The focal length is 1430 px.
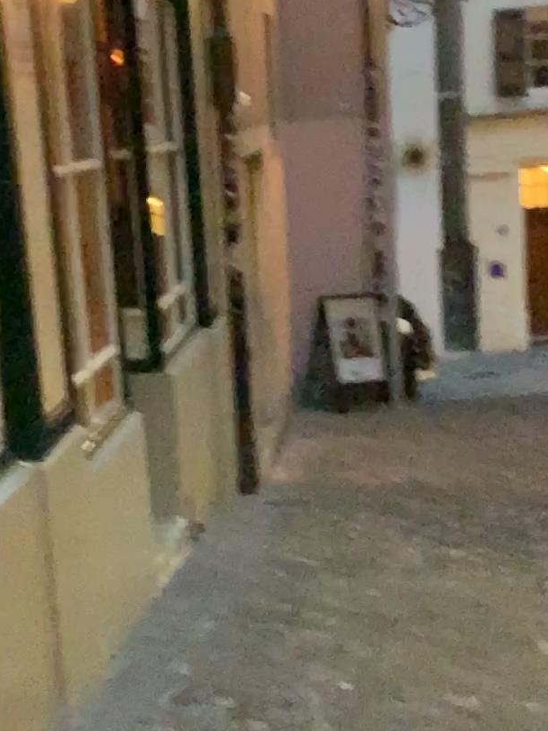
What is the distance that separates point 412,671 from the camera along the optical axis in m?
4.51

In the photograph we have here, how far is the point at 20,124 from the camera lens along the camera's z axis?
3.89 meters

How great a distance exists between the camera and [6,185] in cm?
391

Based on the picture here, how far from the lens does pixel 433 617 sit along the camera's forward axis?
5055mm

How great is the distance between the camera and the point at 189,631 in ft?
16.1

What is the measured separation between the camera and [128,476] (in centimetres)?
485

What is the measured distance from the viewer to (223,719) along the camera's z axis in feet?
13.4
